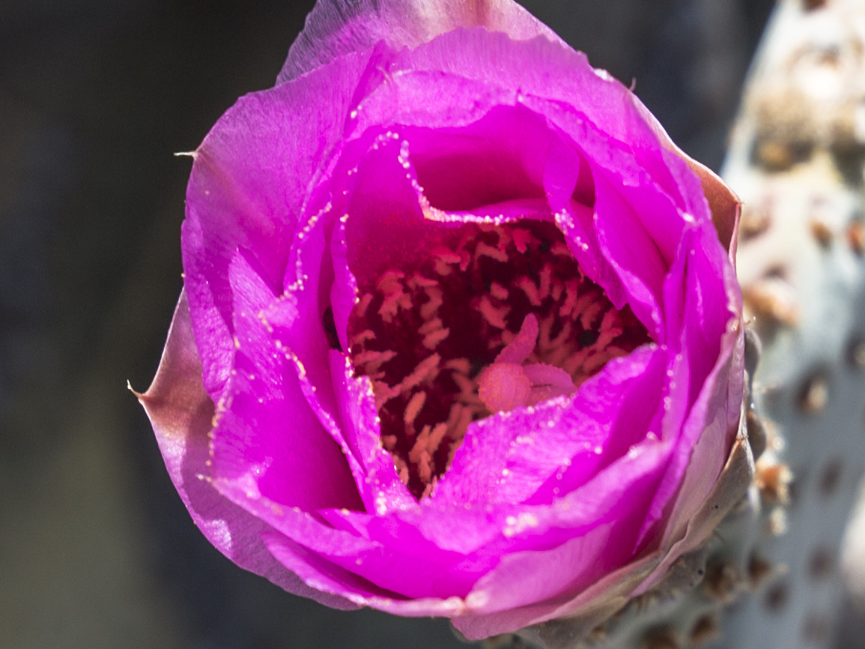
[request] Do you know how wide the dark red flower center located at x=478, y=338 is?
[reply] 20 millimeters
